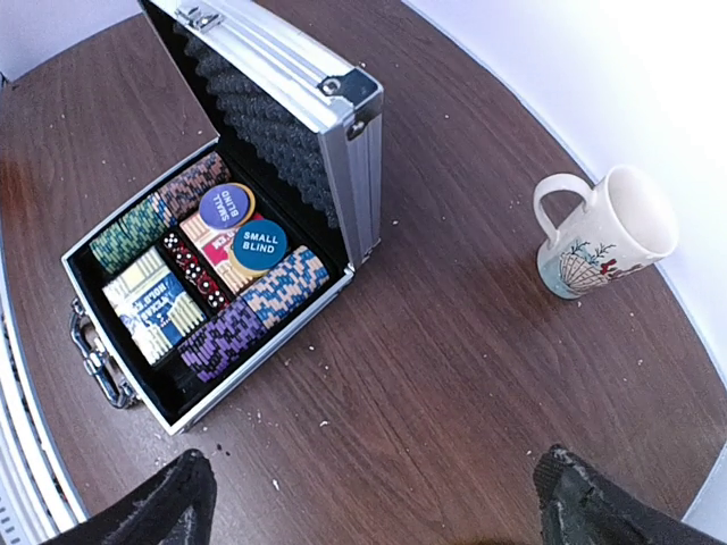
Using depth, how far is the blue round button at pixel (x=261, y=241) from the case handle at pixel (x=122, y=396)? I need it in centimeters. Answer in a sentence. The 3D distance between the blue round button at pixel (x=261, y=241) and the case handle at pixel (x=122, y=396) comes to 19.2 centimeters.
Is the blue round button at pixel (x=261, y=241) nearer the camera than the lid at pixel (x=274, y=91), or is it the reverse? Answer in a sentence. Comparing the blue round button at pixel (x=261, y=241) with the lid at pixel (x=274, y=91), the nearer to the camera is the lid.
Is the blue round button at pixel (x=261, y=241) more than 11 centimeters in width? No
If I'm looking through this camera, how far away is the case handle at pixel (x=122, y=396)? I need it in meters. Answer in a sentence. The case handle at pixel (x=122, y=396) is at a depth of 0.280 meters.
